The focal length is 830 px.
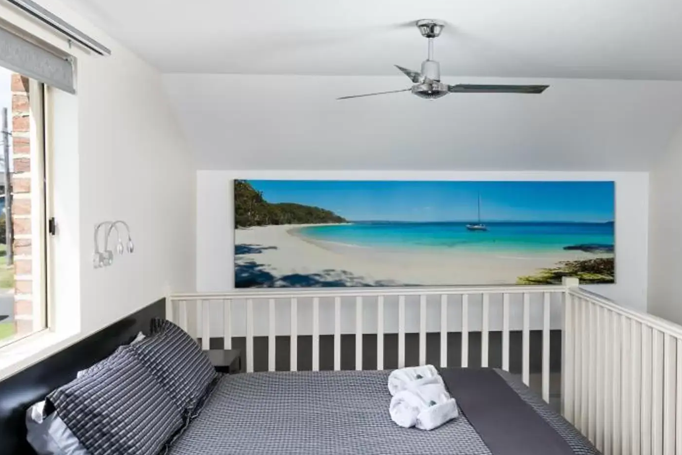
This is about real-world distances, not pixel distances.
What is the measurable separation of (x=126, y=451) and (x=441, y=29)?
6.84 ft

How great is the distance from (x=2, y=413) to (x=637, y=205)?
179 inches

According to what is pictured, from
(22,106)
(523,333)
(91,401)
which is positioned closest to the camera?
(91,401)

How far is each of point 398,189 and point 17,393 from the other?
11.2ft

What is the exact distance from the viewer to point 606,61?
421cm

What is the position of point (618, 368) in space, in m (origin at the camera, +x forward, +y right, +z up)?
(4.01, 1.39, -0.70)

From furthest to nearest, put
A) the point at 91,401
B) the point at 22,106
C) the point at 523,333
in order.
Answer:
the point at 523,333 → the point at 22,106 → the point at 91,401

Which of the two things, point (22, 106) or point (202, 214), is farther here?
point (202, 214)

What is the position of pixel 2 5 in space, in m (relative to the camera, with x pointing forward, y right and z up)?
(2.78, -1.03, 0.68)

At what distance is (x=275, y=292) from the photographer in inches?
205

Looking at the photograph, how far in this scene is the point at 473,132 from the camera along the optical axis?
5.38 metres

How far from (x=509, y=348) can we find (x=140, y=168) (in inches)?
109

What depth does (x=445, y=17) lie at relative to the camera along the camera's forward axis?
3.38m

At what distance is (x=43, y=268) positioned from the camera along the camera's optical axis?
3.42 meters

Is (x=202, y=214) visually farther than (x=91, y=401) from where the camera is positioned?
Yes

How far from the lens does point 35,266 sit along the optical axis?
3.35 meters

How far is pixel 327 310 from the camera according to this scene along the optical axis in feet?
18.9

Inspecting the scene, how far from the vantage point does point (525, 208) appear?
5806mm

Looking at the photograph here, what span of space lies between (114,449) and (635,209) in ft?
14.1

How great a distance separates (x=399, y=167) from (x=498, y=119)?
2.77ft

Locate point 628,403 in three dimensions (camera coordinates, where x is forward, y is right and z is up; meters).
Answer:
(3.82, 1.38, -0.84)

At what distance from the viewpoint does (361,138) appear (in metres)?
5.46

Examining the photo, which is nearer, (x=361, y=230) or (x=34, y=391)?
(x=34, y=391)
